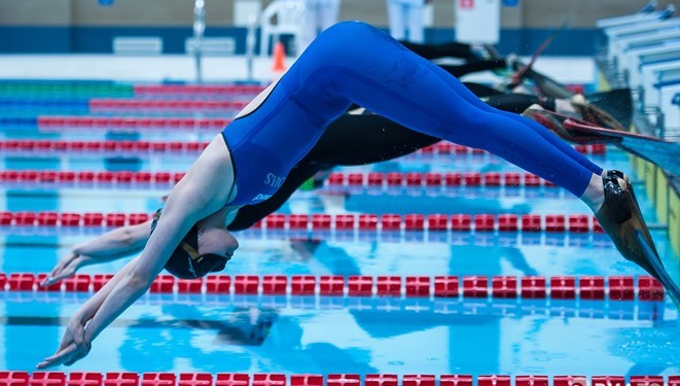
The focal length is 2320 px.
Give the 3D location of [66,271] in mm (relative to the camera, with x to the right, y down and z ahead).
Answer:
(-870, 248, 7378)

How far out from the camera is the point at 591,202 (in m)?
6.32

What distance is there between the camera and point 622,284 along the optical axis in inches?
369

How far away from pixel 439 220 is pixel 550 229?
64cm

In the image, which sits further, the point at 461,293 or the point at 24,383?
the point at 461,293

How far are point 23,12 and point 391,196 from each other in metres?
22.3

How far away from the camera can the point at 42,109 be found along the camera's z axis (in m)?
22.2

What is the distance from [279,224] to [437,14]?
22.3 m

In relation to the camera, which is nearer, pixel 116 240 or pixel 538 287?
pixel 116 240

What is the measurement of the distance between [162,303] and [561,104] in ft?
6.43

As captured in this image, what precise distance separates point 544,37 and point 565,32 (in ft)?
1.02

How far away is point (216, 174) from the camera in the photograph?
625 centimetres

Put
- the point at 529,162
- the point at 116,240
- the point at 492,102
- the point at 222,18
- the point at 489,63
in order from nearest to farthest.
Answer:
the point at 529,162
the point at 116,240
the point at 492,102
the point at 489,63
the point at 222,18

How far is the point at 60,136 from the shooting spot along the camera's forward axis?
18.9 m

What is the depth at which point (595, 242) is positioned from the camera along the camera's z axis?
11262 millimetres

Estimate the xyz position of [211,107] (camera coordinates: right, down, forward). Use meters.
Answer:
(-1.22, -0.81, 22.05)

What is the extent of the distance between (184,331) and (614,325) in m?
1.58

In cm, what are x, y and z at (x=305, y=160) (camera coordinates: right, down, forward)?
(-13, -12, 869)

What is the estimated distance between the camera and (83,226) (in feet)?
40.3

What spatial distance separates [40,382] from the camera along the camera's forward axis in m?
7.26

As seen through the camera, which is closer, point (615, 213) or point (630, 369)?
point (615, 213)

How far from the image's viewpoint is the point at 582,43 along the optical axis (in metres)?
33.7

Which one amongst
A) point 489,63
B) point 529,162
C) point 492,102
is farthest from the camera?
point 489,63
